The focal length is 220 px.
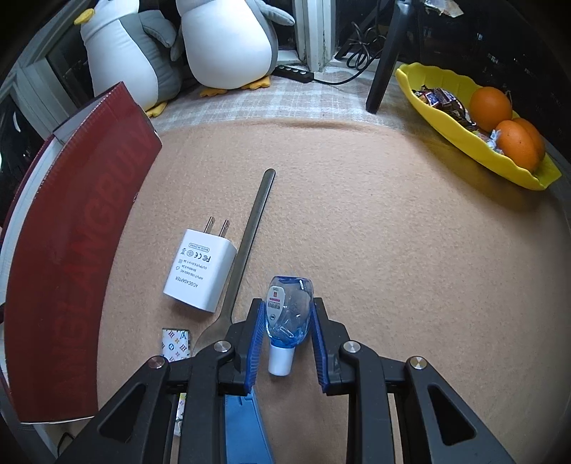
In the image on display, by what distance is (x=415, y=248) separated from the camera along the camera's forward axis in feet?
0.468

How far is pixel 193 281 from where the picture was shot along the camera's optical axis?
0.125m

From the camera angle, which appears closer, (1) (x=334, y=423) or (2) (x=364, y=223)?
(1) (x=334, y=423)

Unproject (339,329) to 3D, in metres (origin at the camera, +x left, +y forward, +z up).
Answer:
(-0.023, 0.091, -0.036)

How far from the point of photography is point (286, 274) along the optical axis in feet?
0.475

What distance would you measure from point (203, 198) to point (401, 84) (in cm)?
22.6

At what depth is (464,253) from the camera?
0.137 metres

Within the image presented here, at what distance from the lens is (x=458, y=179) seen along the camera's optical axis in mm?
163

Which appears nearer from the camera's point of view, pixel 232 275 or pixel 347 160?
pixel 232 275

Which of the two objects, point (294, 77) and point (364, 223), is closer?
point (364, 223)

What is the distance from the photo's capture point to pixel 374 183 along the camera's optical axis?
16.6cm

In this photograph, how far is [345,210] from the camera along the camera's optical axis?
0.159 metres

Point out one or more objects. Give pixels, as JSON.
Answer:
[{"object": "small clear-blue bottle", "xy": [289, 314]}]

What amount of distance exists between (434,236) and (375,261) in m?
0.058

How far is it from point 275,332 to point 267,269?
0.164ft

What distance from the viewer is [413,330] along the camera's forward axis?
12.2 centimetres

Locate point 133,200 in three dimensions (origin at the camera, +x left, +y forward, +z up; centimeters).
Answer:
(15.7, 18.2, 4.8)

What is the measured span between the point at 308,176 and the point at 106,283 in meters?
0.208
